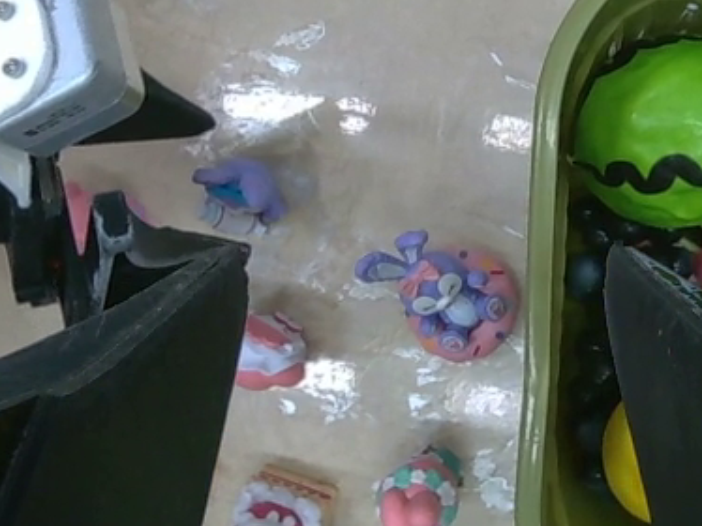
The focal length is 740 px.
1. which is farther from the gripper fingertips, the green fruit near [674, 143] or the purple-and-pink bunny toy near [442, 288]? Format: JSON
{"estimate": "purple-and-pink bunny toy"}
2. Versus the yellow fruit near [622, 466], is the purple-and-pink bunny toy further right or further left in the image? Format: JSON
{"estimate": "left"}
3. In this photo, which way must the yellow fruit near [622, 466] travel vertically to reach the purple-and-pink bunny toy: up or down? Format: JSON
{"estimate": "up"}
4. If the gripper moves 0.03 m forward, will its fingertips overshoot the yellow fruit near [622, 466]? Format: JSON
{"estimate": true}
